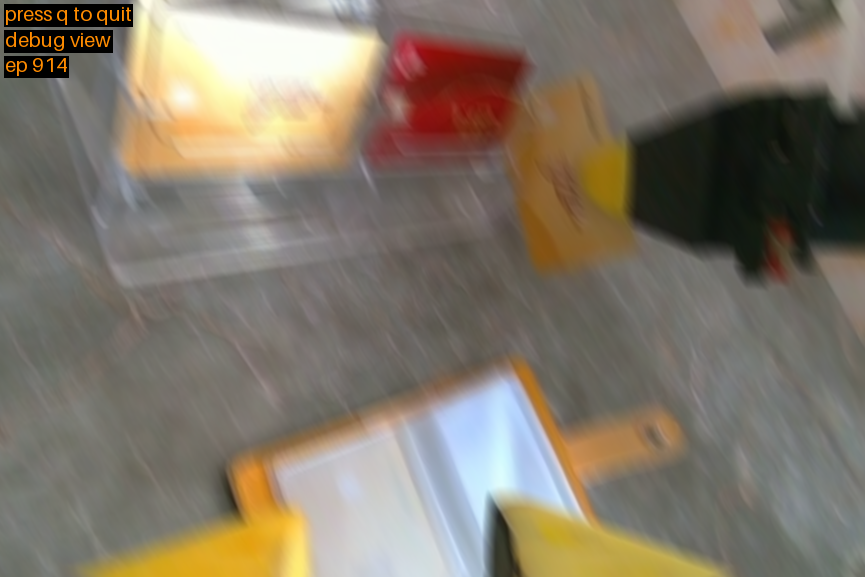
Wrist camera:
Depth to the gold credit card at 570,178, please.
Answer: 12.2 in.
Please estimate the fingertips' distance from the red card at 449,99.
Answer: 8.9 in.
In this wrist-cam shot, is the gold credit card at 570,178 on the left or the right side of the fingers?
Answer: Right.
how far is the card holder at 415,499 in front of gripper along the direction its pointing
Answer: 4.5 in.
